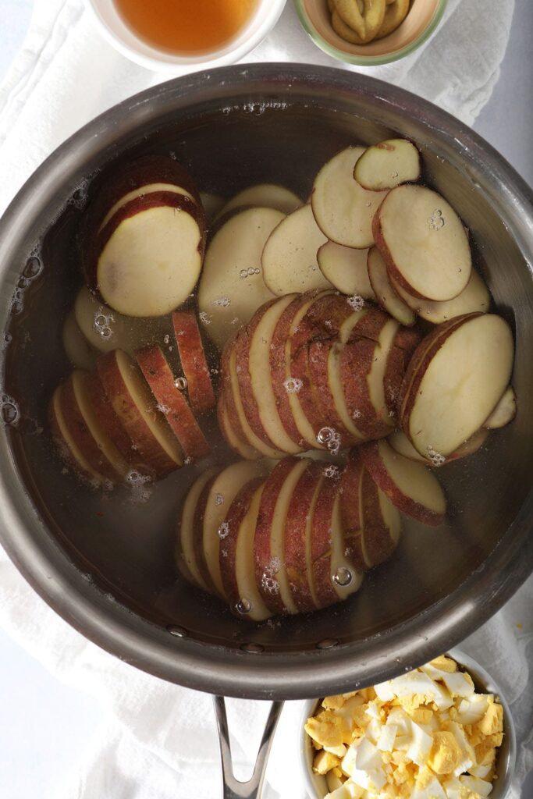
Question: What's the range from the camera to the sliced red potato located at (259,372)? Give it in millimeters.
Answer: 521 mm.

